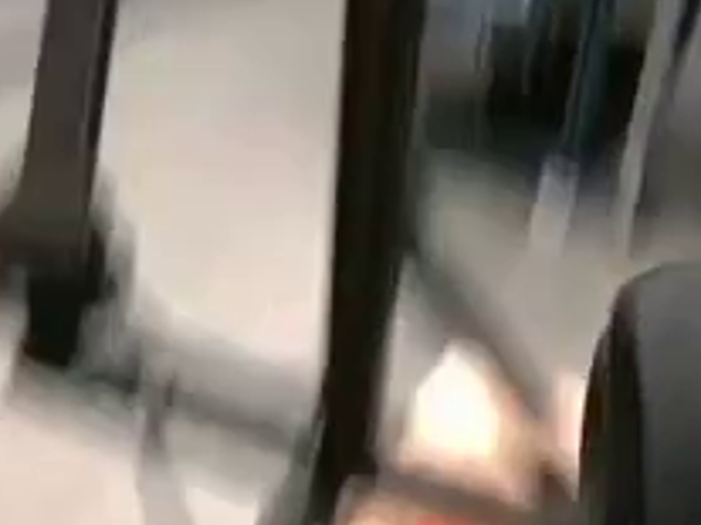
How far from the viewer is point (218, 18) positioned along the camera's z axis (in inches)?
157.73

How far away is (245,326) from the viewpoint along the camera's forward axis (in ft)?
7.74

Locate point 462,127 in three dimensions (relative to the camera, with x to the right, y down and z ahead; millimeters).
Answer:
(287, -332, 2748)

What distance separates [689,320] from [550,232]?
2689 millimetres

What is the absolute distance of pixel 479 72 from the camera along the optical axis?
2.66 m

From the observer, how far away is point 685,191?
2.75 meters

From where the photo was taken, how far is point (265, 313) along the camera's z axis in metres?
2.40

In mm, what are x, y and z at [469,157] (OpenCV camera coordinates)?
(307, -261, 2780)

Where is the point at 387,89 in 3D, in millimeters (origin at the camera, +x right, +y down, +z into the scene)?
(24, -94, 619)

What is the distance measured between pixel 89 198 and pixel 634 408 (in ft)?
2.57

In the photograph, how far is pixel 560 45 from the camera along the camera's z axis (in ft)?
8.13

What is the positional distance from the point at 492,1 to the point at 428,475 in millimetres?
1745

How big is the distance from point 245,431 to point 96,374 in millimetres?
119

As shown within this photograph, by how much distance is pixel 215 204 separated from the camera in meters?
2.82

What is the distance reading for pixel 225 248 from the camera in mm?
2639

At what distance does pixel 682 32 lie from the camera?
2.36 metres
